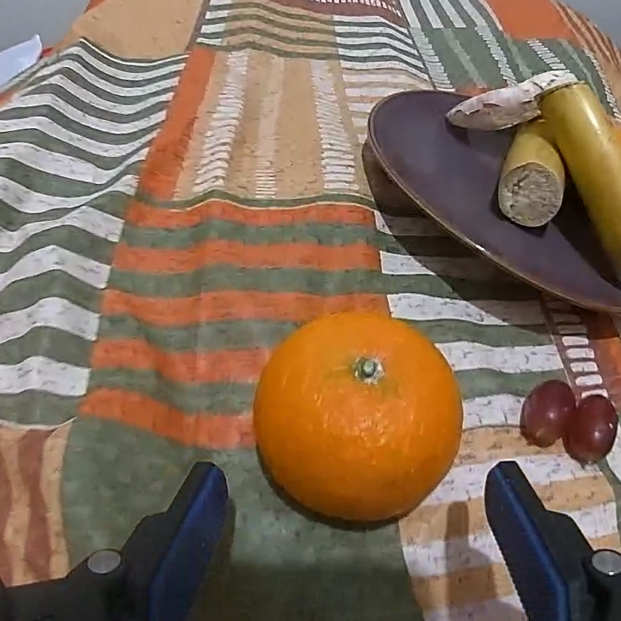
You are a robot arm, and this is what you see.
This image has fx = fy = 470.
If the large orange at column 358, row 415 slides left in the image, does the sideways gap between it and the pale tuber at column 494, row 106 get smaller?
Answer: no
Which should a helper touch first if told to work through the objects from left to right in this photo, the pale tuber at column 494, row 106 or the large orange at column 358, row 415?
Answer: the large orange
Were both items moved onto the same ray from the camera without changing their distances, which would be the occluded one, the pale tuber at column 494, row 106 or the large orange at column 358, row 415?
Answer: the pale tuber
